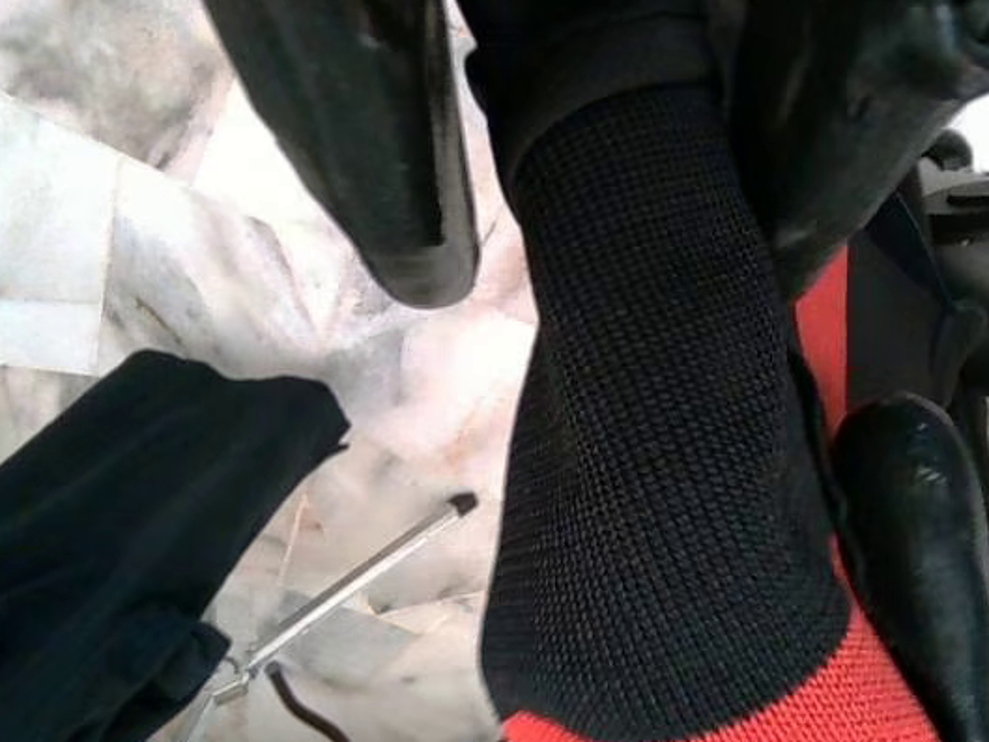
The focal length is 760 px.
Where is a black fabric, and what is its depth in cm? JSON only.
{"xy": [666, 550], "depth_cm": 6.5}
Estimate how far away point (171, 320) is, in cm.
103.5
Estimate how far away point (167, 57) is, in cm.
94.5
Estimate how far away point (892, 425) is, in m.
0.087
